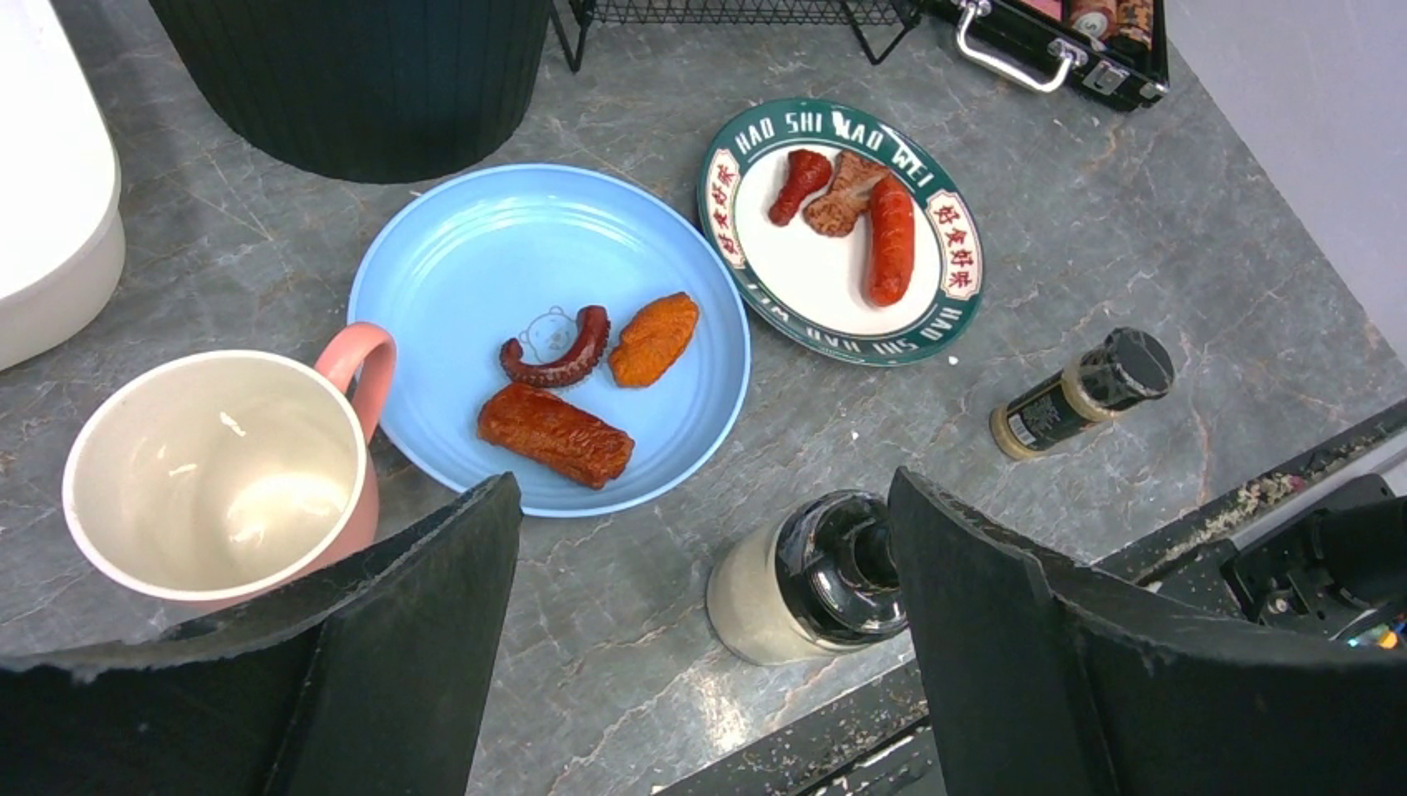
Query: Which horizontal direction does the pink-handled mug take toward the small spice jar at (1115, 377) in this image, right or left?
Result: right
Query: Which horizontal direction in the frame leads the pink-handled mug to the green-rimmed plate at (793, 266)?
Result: right
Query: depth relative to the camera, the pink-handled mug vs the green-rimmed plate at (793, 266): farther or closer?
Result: closer
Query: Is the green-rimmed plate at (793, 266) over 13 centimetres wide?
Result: Yes
